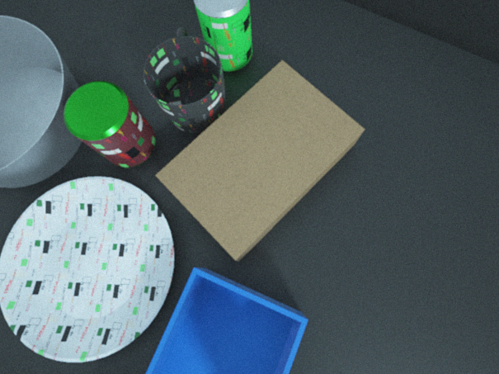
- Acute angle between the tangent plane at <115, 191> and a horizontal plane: 27°
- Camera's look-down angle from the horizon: 76°
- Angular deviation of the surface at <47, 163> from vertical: 10°
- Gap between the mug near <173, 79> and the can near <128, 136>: 2.4 centimetres
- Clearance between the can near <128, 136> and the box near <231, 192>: 4.9 centimetres
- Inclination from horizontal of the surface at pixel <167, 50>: 88°
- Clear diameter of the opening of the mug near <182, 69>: 9.2 centimetres
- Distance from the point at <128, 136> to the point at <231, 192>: 13.8 centimetres
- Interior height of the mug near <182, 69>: 8.8 centimetres
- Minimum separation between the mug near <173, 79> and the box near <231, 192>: 1.4 centimetres
